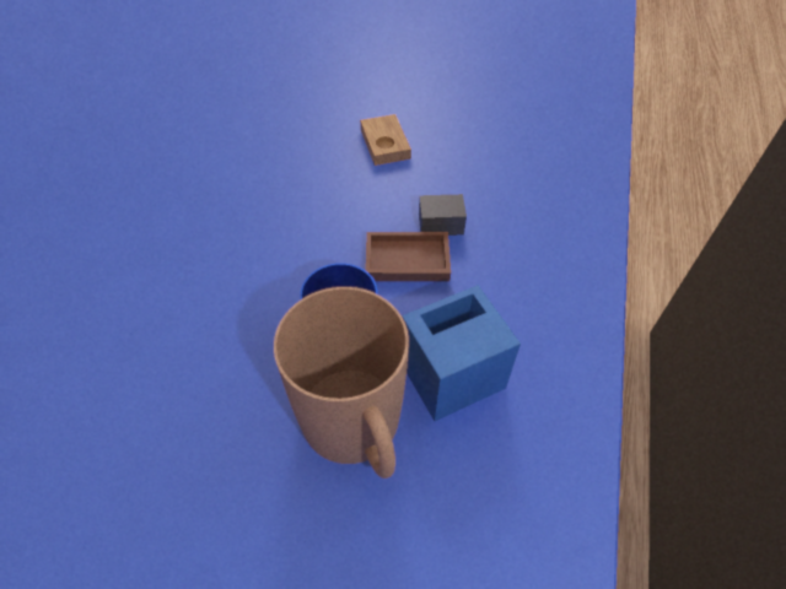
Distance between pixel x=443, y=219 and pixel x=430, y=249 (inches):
1.2 inches
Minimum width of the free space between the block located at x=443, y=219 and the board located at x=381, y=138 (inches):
3.1 inches
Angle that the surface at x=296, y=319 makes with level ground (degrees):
89°
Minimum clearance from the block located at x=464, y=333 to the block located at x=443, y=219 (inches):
4.3 inches
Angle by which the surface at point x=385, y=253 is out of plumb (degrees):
90°
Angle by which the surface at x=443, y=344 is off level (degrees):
0°
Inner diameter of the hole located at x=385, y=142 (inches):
0.8 inches
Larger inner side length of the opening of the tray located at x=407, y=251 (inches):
2.6 inches
